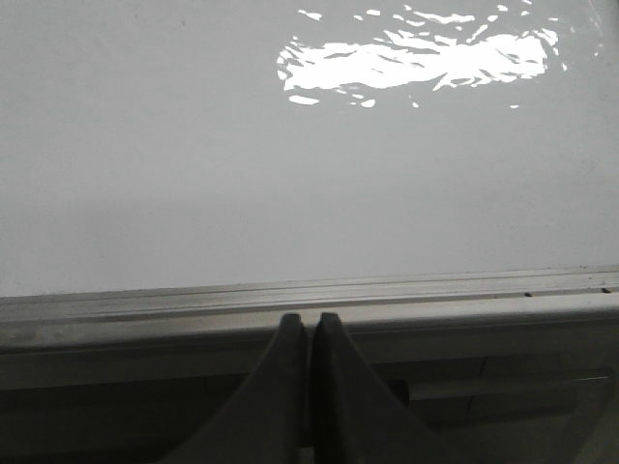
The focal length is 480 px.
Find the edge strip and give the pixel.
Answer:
[309,291]

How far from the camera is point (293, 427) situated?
0.07 m

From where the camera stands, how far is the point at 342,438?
67mm

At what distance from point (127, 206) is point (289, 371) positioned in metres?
0.12

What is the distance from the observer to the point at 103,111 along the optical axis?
0.616 ft

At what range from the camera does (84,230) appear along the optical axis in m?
0.18

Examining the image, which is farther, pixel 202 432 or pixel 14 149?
pixel 14 149

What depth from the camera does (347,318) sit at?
15.5 centimetres

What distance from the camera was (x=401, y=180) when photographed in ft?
0.64

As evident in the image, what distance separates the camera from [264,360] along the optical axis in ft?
0.29

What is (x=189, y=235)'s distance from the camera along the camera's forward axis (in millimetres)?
183

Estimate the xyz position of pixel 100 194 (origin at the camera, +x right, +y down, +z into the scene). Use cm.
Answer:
(-8.0, -0.7, 18.2)

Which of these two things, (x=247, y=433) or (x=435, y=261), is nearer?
(x=247, y=433)

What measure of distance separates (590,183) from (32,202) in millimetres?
224

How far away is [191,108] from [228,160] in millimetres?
26

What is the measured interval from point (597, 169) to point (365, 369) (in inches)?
6.73

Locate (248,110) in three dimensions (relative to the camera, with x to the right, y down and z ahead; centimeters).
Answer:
(-2.5, -4.2, 19.4)

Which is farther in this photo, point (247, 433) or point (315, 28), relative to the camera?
point (315, 28)
